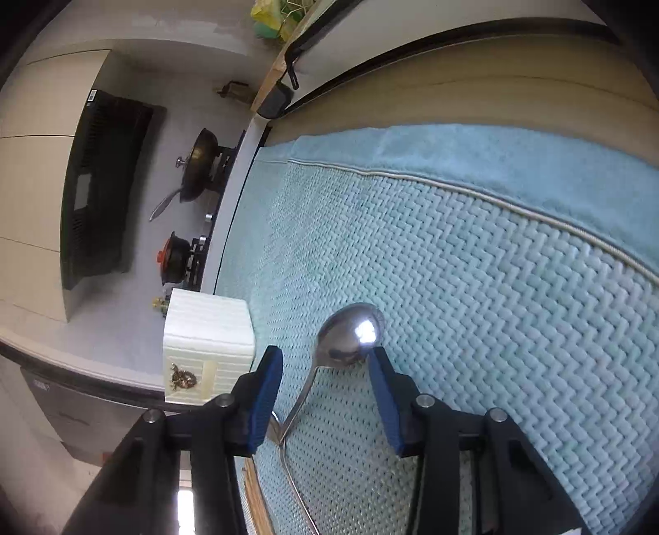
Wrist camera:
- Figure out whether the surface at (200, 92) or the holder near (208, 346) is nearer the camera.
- Going with the holder near (208, 346).
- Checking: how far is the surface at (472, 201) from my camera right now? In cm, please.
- Estimated at 9.0cm.
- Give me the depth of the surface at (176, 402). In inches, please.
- It's about 12.5in away.
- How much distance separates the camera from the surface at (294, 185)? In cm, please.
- The camera is 29.2cm from the surface at (294, 185).
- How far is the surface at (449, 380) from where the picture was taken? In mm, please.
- 87mm.
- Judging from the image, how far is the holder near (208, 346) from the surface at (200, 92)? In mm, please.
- It's about 1269mm.
